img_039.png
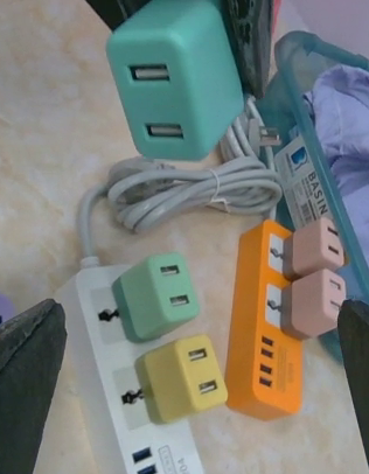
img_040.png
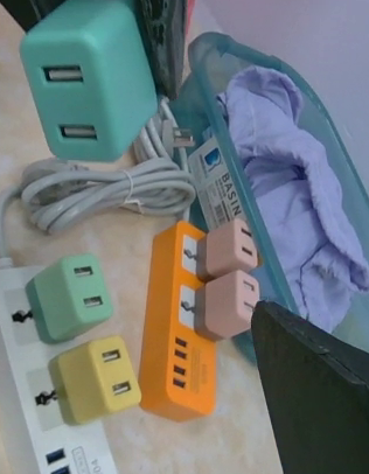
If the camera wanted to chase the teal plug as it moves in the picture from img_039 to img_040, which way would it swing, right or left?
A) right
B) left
B)
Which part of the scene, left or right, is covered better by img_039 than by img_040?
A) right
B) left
B)
